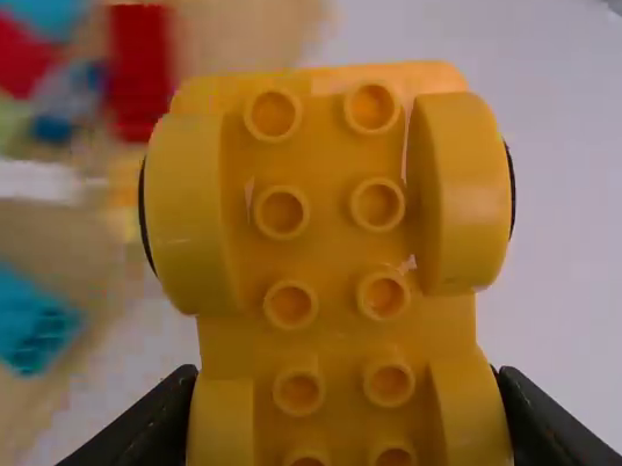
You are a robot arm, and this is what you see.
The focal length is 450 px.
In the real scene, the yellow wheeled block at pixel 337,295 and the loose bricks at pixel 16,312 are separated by 18.2 centimetres, point to point.
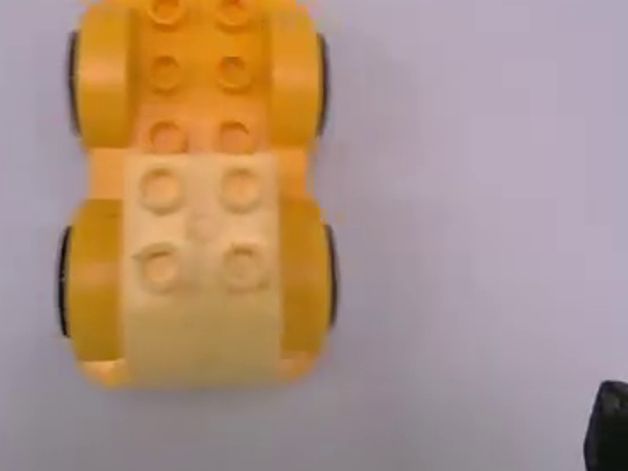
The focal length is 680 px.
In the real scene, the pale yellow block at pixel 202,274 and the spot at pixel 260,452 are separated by 5.9 centimetres, point to point.
